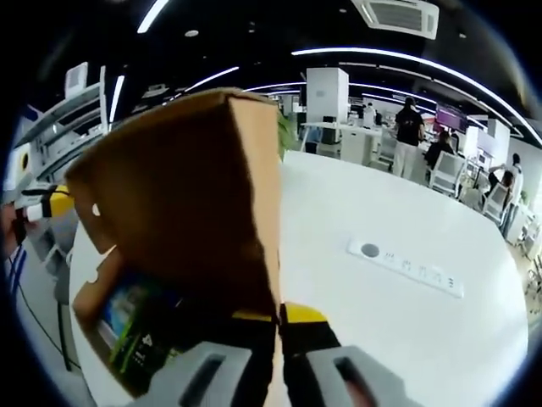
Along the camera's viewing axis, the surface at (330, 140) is 4.11 m out.
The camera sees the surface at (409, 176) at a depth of 2.03 m.
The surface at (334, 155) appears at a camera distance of 3.69 m.
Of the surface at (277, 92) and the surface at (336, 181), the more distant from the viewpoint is the surface at (277, 92).
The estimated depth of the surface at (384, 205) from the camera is 0.47 m.
